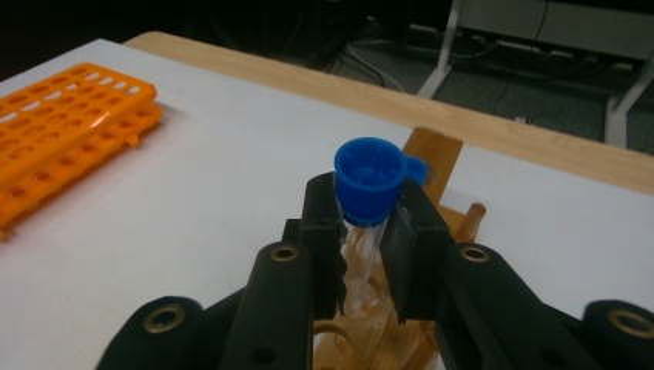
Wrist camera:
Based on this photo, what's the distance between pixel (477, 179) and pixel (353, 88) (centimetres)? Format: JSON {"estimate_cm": 22.7}
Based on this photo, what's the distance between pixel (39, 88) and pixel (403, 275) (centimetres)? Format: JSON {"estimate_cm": 45.0}
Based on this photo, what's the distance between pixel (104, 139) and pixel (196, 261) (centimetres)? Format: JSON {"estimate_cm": 17.7}
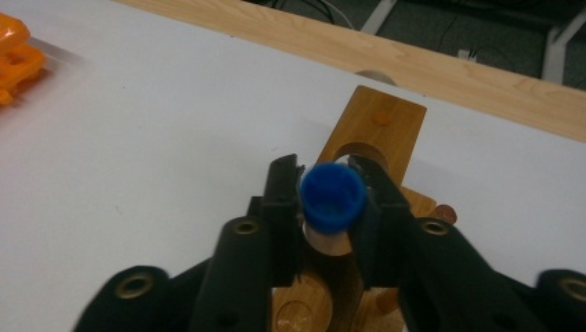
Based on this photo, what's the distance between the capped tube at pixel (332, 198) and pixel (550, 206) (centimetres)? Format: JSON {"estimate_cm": 20.8}
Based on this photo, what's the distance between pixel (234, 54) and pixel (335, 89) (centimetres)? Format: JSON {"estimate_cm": 10.8}
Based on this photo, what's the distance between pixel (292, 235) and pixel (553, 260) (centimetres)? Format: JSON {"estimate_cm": 20.1}
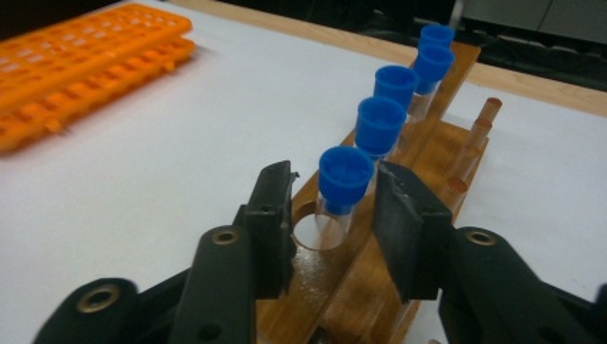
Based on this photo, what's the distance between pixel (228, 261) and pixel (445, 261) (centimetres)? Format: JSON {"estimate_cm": 4.9}
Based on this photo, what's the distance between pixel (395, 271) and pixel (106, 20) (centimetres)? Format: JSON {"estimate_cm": 44.6}
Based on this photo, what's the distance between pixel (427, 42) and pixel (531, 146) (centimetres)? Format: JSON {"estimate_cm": 19.1}
